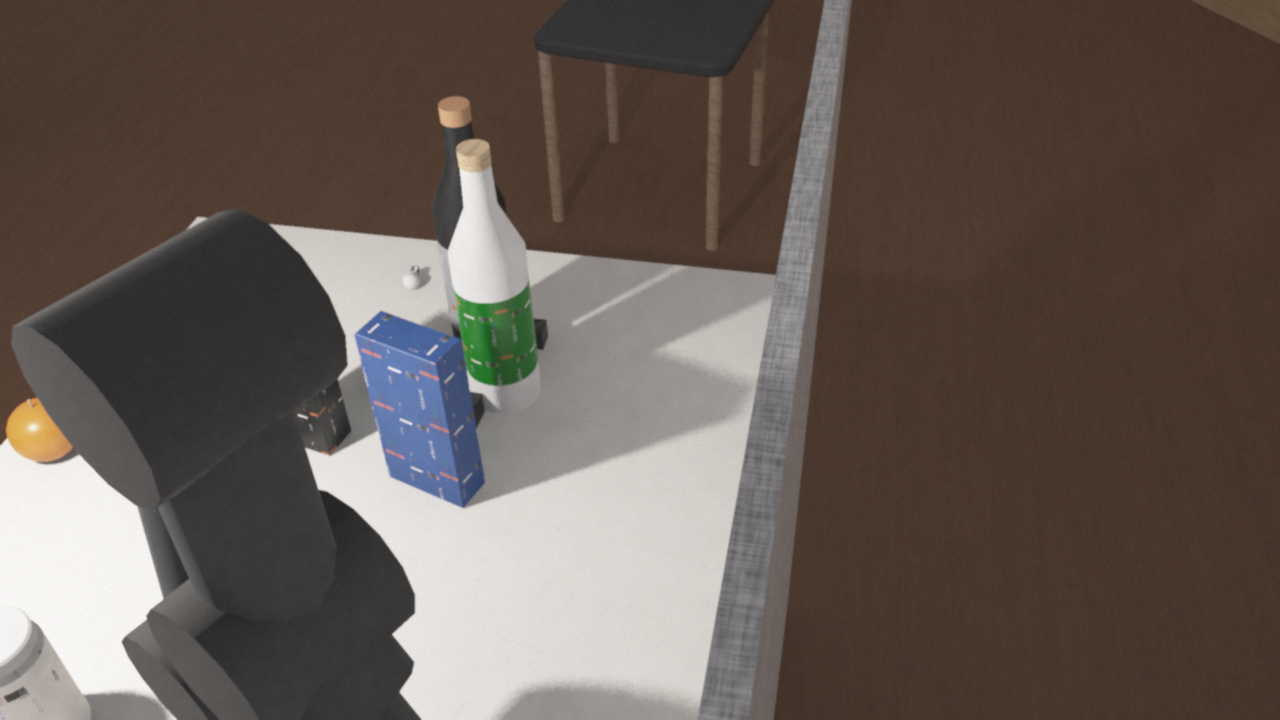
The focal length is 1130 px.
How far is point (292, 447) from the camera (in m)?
0.562
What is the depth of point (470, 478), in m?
1.096
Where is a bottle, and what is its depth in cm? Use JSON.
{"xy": [492, 291], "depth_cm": 109.3}
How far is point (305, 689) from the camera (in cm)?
60.7
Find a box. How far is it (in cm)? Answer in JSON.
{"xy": [422, 406], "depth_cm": 102.7}
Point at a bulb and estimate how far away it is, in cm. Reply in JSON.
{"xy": [412, 278], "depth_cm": 135.4}
